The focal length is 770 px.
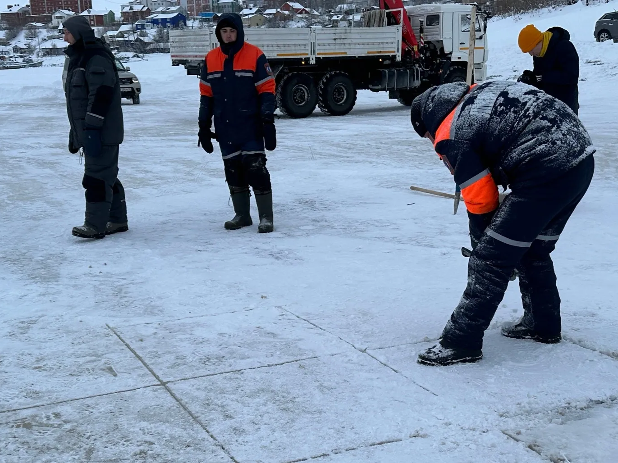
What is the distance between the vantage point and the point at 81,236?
629 centimetres

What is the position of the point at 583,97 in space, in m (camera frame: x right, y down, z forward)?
(7.29, -3.54, 20.54)

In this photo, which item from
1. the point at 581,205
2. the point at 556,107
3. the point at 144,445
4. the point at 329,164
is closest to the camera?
the point at 144,445

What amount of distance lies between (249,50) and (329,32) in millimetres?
11667

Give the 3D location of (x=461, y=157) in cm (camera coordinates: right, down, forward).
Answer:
(64, -31, 326)

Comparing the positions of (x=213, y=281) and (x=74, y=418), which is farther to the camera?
(x=213, y=281)

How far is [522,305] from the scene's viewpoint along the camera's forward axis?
4367 millimetres

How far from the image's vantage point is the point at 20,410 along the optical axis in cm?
311

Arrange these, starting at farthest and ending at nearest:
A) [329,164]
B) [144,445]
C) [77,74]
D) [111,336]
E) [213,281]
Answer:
[329,164] > [77,74] > [213,281] > [111,336] > [144,445]

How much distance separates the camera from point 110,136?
6235 millimetres

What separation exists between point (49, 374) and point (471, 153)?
83.0 inches

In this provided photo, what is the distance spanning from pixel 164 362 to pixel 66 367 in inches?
17.7

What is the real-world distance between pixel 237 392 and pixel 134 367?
570mm

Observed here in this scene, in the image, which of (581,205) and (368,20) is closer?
(581,205)

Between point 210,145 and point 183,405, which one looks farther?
point 210,145

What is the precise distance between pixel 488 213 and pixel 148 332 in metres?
1.85

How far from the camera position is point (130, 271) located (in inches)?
211

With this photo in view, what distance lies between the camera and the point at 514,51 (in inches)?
1232

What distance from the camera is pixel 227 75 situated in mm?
6287

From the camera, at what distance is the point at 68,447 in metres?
2.79

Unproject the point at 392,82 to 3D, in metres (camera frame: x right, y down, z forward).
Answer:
(2.02, -3.62, 18.71)

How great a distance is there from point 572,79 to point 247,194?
2.91 m

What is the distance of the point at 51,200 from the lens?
8.06 m
